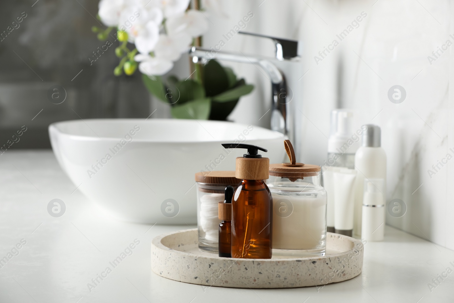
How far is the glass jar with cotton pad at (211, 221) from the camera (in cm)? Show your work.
Endpoints: (213, 171), (217, 252)
True span: about 10.1 cm
Apparent span = sqrt((217 - 213)^2 + (252 - 171)^2) = 81 px
Focal length: about 1180 px
Depth = focal length * true span / apparent span = 1180 * 10.1 / 81 = 147.1 cm
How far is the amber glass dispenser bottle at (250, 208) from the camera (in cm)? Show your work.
Endpoints: (245, 144), (254, 258)
True span: about 13.6 cm
Apparent span = sqrt((254 - 245)^2 + (258 - 144)^2) = 114 px
Depth = focal length * true span / apparent span = 1180 * 13.6 / 114 = 140.8 cm
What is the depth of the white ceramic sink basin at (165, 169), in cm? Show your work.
Endpoints: (56, 159), (284, 159)
True span: about 31.6 cm
Apparent span = 284 - 56 = 228 px
Depth = focal length * true span / apparent span = 1180 * 31.6 / 228 = 163.5 cm
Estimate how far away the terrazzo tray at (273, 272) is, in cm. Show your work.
Endpoints: (150, 256), (363, 263)
True span: about 24.7 cm
Apparent span = sqrt((363 - 150)^2 + (263 - 256)^2) = 213 px
Depth = focal length * true span / apparent span = 1180 * 24.7 / 213 = 136.8 cm
